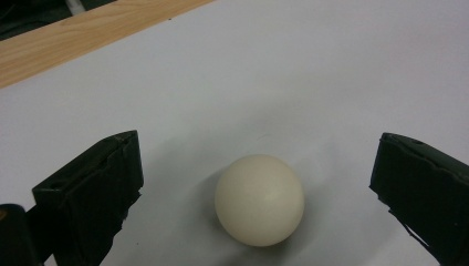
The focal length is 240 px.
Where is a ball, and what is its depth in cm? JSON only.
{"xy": [260, 200], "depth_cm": 9.2}
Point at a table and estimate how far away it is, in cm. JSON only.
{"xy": [309, 67], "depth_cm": 18.0}
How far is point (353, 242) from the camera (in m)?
0.117
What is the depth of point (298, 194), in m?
0.097
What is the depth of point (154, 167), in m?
0.137
